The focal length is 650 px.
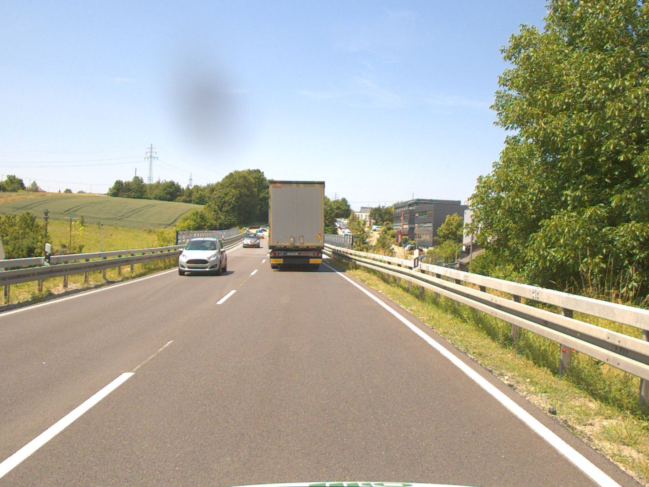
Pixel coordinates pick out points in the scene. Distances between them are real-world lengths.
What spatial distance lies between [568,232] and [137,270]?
61.0 ft

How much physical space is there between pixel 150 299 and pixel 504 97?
15.3m

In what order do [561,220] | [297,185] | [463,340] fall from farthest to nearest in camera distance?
1. [297,185]
2. [561,220]
3. [463,340]

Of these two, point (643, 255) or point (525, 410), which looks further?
point (643, 255)

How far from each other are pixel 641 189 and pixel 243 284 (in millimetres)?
12284

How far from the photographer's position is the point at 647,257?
16.8m

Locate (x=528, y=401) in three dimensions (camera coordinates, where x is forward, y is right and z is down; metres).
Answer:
(6.26, 1.95, 1.43)

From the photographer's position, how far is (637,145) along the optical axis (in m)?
18.9

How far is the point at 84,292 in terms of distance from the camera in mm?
17740

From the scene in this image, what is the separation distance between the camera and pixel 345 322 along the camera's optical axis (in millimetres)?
12290

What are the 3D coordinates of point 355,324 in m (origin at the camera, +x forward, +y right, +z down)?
(11.95, 0.57, 1.40)

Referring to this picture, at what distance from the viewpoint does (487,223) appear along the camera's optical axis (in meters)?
23.2

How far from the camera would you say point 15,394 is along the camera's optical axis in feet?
20.9

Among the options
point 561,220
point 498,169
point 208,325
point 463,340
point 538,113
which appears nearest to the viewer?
point 463,340

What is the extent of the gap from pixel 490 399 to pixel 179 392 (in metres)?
3.08

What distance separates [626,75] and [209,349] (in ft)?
39.8

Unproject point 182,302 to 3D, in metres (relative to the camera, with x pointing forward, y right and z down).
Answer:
(15.60, -3.37, 1.35)

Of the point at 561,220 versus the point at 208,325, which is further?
the point at 561,220

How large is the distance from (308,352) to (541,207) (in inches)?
513

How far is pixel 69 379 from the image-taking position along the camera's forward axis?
7.10m

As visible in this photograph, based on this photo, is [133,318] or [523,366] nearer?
[523,366]

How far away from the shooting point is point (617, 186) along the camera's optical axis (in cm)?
1866

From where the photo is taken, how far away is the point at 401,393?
658 centimetres
